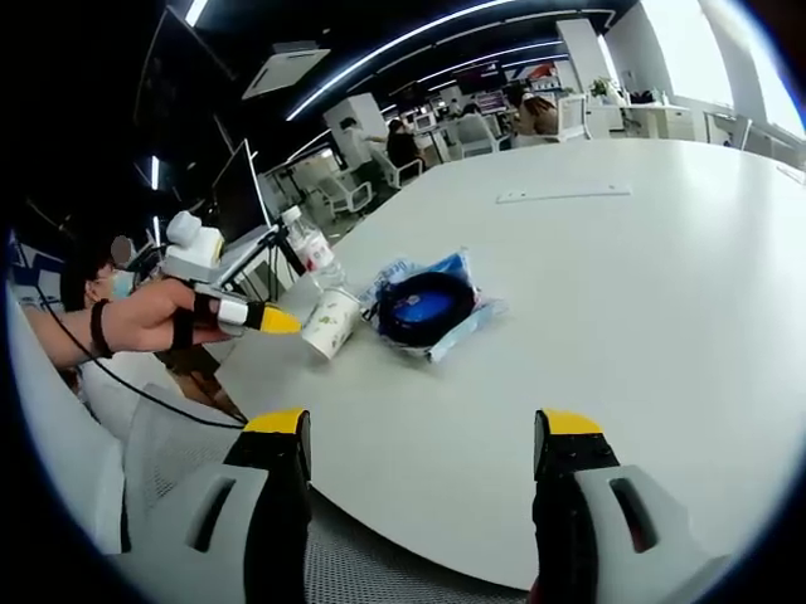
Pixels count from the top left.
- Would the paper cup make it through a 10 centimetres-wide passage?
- yes
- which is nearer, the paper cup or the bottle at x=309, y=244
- the paper cup
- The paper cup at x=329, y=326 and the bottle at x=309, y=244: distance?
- 17.0 centimetres
